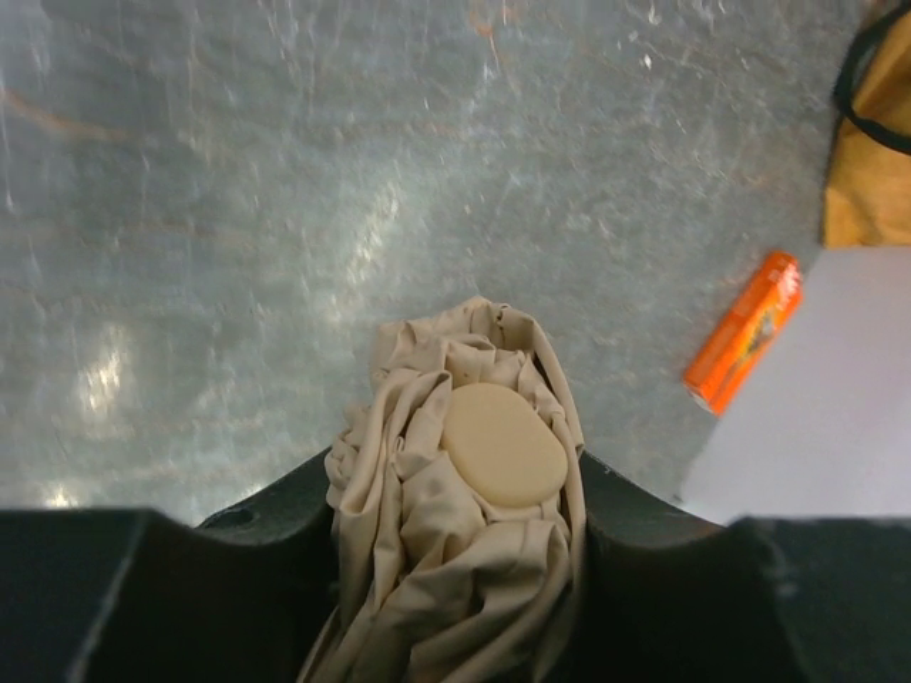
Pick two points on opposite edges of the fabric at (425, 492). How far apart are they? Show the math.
Actual span ≈ 4.0 cm
Endpoints: (330, 482), (584, 511)
Apparent span = √((584 − 330)² + (511 − 482)²) = 256 px
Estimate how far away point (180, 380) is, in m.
0.248
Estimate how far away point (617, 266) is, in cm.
42.6
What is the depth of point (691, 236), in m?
0.478
